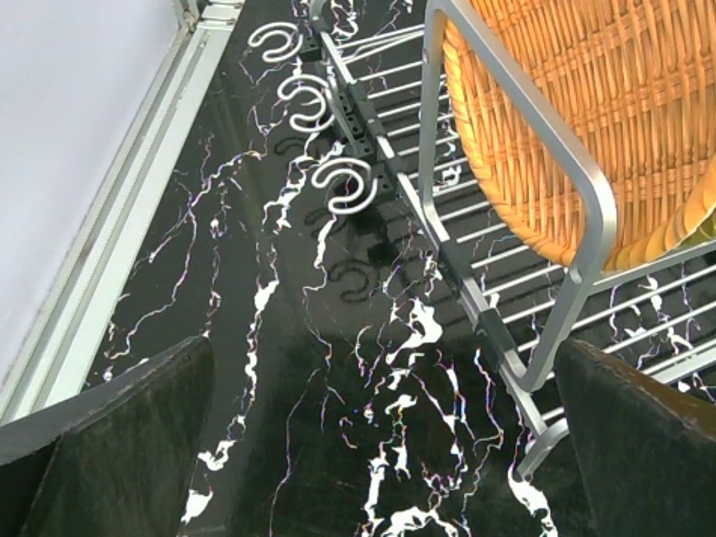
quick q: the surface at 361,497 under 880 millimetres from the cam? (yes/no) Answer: Yes
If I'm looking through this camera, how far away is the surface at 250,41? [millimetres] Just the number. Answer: 624
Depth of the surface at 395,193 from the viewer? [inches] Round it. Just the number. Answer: 19
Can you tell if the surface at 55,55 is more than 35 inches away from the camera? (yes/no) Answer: No
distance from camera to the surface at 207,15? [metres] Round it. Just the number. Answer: 0.68
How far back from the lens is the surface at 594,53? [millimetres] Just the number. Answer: 215
